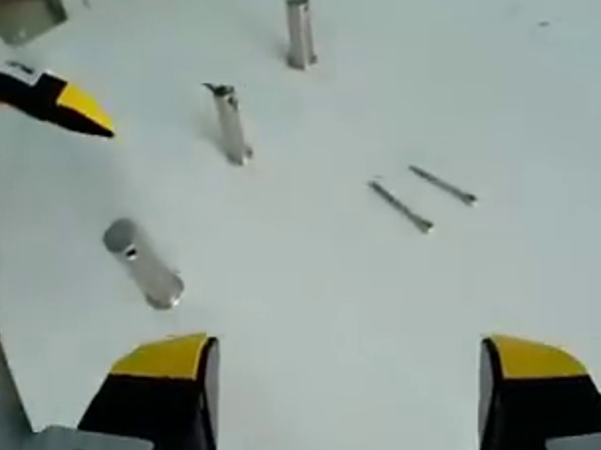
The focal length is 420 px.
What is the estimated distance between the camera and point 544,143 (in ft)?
0.92

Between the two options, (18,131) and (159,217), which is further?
(18,131)

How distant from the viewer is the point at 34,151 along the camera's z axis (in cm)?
33.0

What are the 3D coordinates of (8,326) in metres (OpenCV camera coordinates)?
(-0.200, 0.078, 0.235)

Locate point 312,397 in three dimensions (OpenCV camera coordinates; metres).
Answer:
(0.005, 0.089, 0.205)

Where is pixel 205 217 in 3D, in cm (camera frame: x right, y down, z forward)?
(-6.3, -0.4, 27.4)

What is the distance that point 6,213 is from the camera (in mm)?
291

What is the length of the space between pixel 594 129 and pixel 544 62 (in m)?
0.10

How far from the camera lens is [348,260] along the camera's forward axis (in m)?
0.25

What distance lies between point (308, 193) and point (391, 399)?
0.14 meters

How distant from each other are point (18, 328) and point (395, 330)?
241 millimetres

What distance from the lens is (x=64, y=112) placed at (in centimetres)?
24.0

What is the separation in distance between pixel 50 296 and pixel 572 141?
1.314 ft

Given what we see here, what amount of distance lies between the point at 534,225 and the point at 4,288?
0.37m

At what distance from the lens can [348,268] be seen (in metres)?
0.24

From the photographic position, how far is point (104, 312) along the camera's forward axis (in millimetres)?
240

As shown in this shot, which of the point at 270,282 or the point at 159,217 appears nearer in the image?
the point at 270,282

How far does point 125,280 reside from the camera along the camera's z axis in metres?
0.25

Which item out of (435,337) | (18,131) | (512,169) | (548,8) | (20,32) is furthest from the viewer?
(20,32)

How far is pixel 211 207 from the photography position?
27.8 centimetres

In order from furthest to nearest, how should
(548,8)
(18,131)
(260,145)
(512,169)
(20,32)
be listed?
(20,32) > (548,8) > (18,131) > (260,145) > (512,169)

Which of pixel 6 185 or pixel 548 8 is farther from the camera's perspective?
pixel 548 8

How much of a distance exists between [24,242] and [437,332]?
0.954 feet
